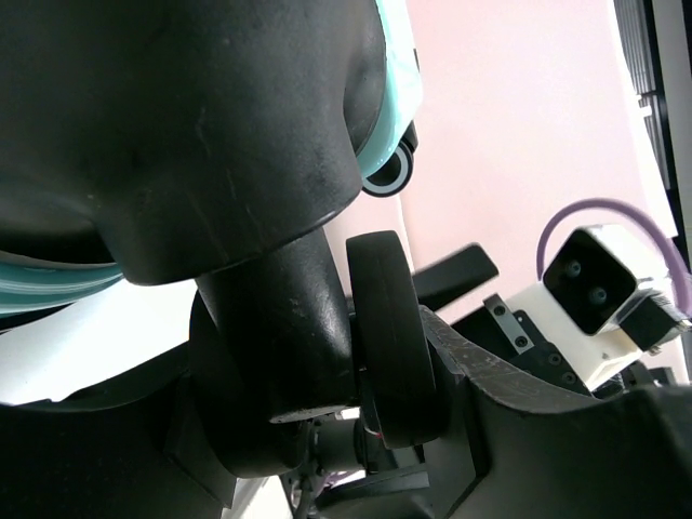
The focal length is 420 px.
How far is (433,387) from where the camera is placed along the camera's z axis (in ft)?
0.312

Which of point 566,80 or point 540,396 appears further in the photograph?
point 566,80

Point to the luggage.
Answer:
[398, 76]

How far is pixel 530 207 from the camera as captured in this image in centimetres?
69.6

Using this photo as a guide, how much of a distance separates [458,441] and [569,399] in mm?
24

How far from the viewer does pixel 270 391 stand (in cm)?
8.8

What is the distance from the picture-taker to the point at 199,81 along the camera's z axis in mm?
65

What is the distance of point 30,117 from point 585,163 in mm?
738

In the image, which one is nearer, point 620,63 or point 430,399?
point 430,399

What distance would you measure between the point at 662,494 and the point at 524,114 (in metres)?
0.731

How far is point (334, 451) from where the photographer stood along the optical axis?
502 mm

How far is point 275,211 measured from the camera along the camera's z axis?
7.4 cm

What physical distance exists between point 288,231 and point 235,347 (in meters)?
0.027

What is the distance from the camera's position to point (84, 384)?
257 millimetres

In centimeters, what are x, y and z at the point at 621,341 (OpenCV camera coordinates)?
(13.1, 3.6, 20.2)

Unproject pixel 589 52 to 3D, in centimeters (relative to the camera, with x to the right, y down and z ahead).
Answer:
(35.9, -31.8, 62.4)

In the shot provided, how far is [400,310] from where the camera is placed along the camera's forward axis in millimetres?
100

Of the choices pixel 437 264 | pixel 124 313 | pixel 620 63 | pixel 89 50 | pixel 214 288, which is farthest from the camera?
pixel 620 63
